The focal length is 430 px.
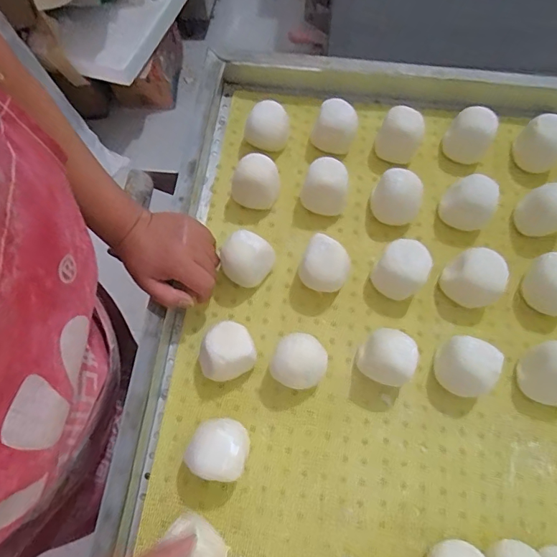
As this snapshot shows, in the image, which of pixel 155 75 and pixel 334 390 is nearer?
pixel 334 390

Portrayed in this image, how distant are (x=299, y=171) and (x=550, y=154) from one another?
1.079ft

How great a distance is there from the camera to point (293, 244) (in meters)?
0.545

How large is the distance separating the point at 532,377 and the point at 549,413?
47 mm

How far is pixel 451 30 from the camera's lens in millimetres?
1033

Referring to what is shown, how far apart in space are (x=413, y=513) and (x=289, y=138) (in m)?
0.485

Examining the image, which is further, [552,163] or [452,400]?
[552,163]

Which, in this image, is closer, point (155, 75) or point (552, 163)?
point (552, 163)

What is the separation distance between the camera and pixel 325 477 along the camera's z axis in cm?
45.3

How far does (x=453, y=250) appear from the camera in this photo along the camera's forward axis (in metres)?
0.547

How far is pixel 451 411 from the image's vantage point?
1.553ft

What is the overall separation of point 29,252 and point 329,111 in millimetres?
430

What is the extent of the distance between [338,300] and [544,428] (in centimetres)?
25.9

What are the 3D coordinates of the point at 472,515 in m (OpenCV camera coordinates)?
(0.196, 0.239, 0.436)

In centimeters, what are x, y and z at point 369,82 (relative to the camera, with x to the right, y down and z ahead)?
(12.8, -27.7, 61.1)

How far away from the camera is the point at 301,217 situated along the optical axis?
567mm

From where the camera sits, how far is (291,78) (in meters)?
0.607

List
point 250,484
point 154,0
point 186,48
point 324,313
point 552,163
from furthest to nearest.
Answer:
1. point 186,48
2. point 154,0
3. point 552,163
4. point 324,313
5. point 250,484

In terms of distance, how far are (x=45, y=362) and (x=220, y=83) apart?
0.459m

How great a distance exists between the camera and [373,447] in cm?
46.1

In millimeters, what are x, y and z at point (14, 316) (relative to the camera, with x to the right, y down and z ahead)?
(-149, 22, 244)

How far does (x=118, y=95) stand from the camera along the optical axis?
1.675 metres

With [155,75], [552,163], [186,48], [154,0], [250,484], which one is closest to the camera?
[250,484]
